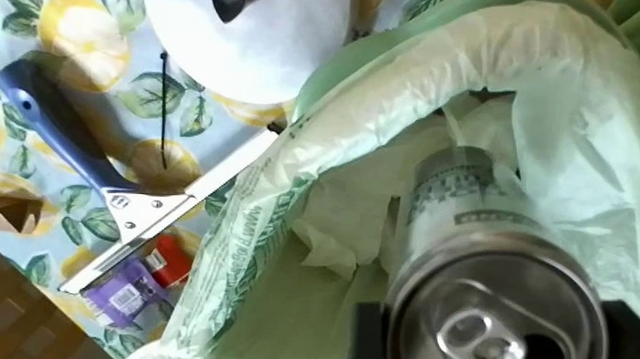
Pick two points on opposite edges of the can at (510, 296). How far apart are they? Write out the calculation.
Actual size ≈ 4.8 cm
Edge pixels: (389, 292), (597, 299)
Apparent size = sqrt((597 - 389)^2 + (299 - 292)^2) = 208 px
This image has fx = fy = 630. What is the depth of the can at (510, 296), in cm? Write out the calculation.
Distance = focal length * actual size / apparent size = 630 * 4.8 / 208 = 14.5 cm
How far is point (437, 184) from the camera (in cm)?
20.5
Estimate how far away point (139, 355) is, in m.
0.575
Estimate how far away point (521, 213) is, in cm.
16.7
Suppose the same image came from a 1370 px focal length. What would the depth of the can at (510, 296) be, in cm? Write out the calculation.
Distance = focal length * actual size / apparent size = 1370 * 4.8 / 208 = 31.6 cm
